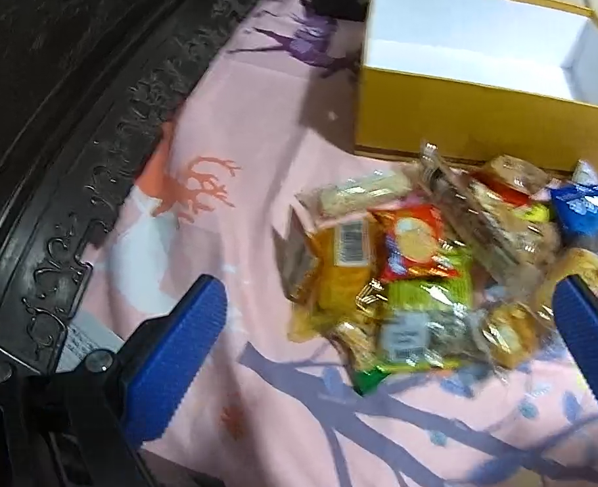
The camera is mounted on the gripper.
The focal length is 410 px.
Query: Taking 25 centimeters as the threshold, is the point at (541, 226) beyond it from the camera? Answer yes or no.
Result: yes
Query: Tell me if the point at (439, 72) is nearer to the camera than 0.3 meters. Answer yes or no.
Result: no
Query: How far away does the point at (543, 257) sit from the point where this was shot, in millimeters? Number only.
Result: 327
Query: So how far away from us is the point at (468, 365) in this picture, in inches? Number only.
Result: 12.4
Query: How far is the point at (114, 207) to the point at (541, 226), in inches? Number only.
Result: 15.6
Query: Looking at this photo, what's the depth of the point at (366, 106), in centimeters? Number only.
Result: 35.8
